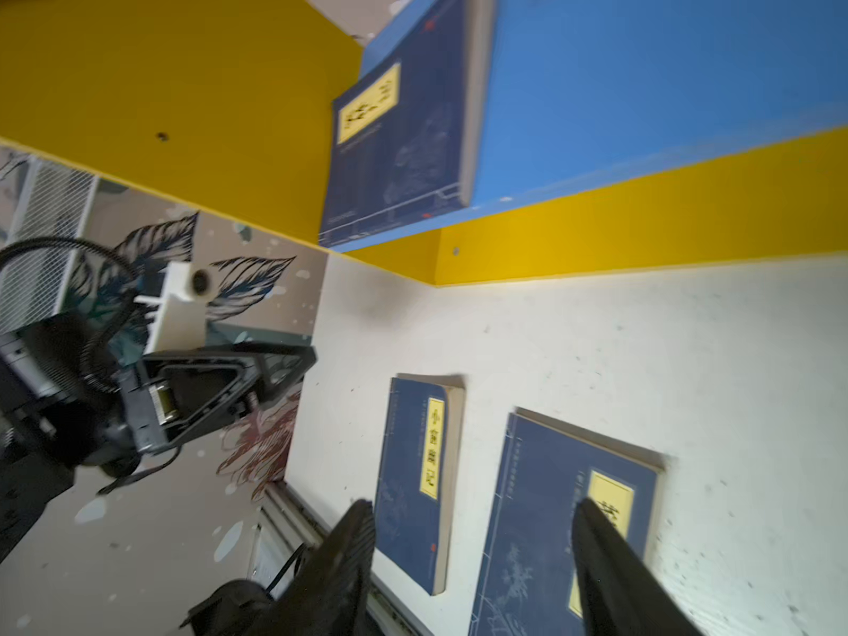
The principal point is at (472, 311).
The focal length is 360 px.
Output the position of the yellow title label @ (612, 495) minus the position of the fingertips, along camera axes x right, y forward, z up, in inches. 3.8, 6.0, -2.7
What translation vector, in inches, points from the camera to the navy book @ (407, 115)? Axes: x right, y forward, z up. -1.8, 9.8, 5.0
